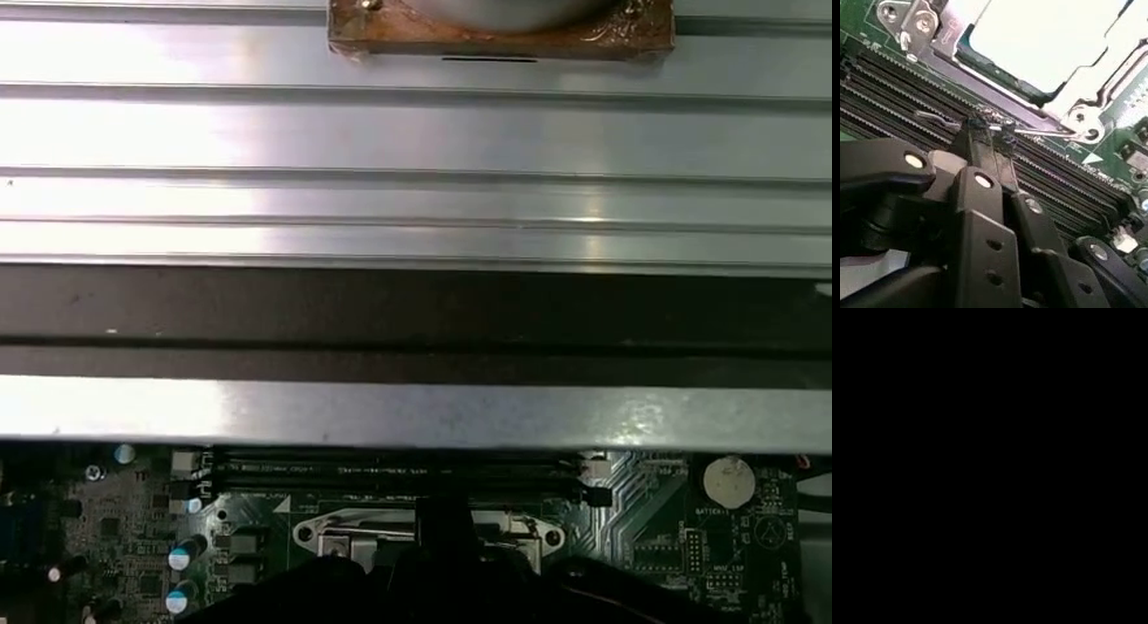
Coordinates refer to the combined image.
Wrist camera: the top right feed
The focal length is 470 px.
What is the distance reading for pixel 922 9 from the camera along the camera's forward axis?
0.537 ft

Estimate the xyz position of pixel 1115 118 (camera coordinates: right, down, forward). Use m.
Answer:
(0.049, -0.014, 0.195)

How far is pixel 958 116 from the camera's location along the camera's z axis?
0.190m

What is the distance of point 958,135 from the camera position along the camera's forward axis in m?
0.154

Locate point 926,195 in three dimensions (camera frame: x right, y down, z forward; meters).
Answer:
(-0.016, 0.010, 0.109)

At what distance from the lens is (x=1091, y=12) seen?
16.3 centimetres

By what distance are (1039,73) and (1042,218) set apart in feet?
0.234

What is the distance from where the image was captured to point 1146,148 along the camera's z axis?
201mm

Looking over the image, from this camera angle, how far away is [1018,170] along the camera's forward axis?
8.02 inches

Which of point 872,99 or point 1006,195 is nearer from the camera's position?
point 1006,195

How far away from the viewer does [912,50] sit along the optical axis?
17.2 cm

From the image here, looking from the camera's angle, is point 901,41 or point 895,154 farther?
point 901,41

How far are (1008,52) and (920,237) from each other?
8.6cm

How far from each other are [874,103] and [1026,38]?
6.5cm

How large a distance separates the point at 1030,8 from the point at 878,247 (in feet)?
0.322

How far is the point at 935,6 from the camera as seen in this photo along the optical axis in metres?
0.164

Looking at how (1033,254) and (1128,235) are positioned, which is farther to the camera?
(1128,235)
